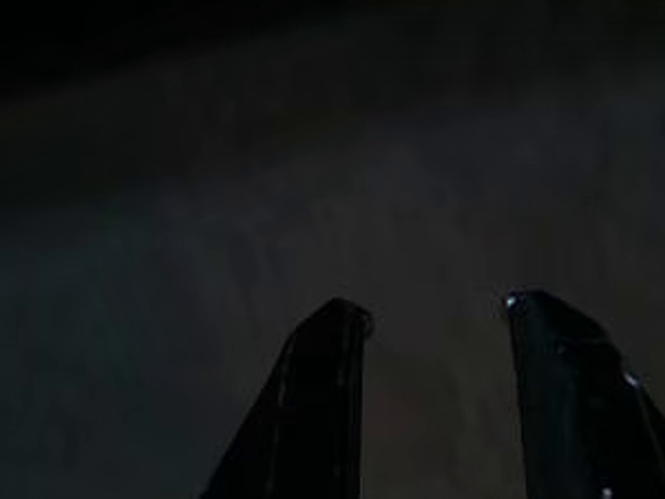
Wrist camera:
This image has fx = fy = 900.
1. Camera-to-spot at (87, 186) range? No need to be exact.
around 265 mm
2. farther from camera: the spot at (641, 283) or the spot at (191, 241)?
the spot at (641, 283)
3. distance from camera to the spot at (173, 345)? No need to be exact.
around 317 mm
